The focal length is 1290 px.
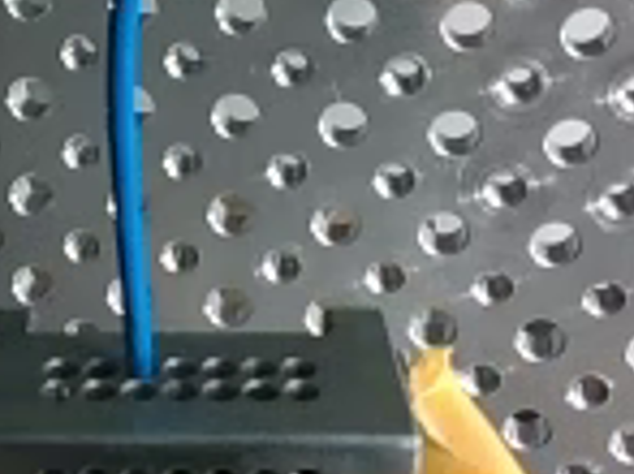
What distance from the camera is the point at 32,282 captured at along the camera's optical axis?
0.856ft

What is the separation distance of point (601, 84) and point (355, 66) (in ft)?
0.139

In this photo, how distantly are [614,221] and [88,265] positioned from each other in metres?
0.100

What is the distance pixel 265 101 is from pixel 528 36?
47mm

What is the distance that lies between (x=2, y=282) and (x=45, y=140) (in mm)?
33

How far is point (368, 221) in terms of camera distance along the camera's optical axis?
24.7 centimetres

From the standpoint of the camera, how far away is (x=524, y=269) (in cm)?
24.9

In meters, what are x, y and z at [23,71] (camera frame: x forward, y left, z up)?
(0.240, 0.055, 0.031)

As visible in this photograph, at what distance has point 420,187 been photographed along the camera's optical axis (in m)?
0.244

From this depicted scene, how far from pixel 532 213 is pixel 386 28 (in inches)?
1.74

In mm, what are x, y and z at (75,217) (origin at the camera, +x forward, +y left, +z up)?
(252, 47, 4)

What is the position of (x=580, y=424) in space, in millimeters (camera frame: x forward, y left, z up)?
(261, -50, -36)

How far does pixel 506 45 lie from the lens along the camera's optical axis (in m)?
0.232

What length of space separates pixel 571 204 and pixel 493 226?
0.046 feet

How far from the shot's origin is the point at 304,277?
0.253 meters

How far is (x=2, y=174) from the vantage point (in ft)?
0.819

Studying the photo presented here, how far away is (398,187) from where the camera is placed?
0.246m

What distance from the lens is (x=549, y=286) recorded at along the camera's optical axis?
0.250m
